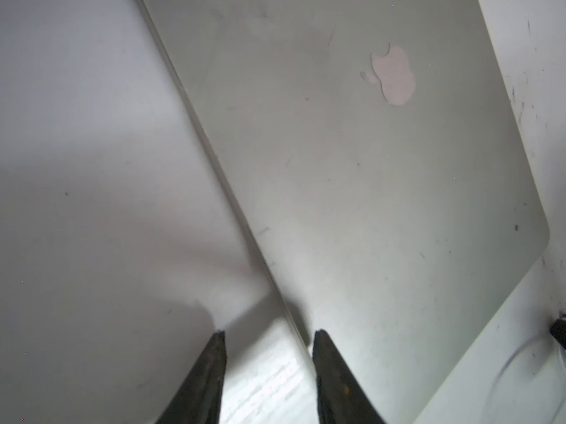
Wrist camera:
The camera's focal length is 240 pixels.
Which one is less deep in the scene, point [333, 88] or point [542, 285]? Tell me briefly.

Of point [333, 88] and point [542, 285], the shallower in depth is point [333, 88].

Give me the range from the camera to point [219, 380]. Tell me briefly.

The camera sees point [219, 380] at a depth of 3.3 inches.

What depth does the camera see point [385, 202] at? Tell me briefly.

Point [385, 202] sits 4.9 inches from the camera.

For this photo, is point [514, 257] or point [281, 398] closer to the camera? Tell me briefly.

The nearer to the camera, of point [514, 257] and point [281, 398], is point [281, 398].

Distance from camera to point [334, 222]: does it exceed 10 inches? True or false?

false

